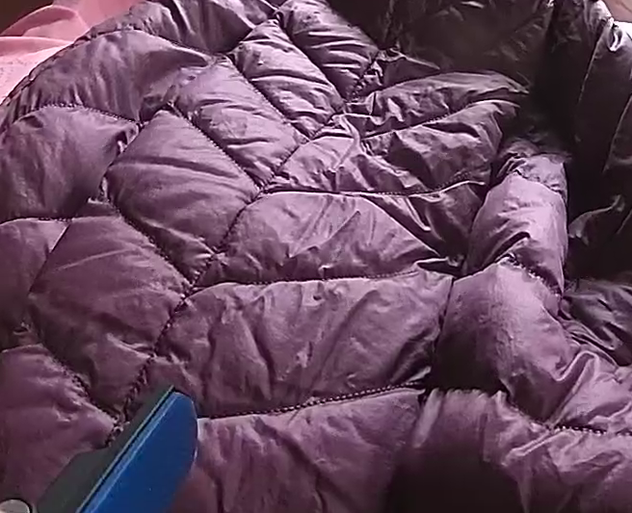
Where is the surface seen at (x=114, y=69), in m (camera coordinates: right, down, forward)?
(-0.099, -0.086, 0.263)

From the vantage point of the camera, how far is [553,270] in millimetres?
197

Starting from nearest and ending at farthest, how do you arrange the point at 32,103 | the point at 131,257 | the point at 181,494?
the point at 181,494, the point at 131,257, the point at 32,103

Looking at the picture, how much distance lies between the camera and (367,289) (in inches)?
7.84

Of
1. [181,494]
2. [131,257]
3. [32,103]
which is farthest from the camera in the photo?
[32,103]

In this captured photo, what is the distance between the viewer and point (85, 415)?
0.16 metres

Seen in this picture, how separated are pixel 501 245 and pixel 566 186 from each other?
54 mm

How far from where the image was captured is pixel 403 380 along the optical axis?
19.1 cm

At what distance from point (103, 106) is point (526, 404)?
217 millimetres

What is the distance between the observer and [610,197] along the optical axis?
0.24 metres

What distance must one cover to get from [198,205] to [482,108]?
0.451 feet

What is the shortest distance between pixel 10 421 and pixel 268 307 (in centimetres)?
9.2

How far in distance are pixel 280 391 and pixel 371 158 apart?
0.361 ft

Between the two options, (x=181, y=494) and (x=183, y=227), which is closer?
(x=181, y=494)

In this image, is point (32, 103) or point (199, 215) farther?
point (32, 103)

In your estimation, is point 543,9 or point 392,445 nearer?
point 392,445

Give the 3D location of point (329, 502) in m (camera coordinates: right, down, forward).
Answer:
(0.001, 0.070, 0.159)

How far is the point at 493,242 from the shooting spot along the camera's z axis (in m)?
0.21

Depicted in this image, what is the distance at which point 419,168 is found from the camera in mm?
242

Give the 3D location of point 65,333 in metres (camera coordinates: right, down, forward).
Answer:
(-0.081, 0.024, 0.177)

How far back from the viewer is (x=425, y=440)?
6.55 inches

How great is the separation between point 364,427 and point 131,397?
0.07 m

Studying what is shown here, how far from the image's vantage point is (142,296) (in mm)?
186
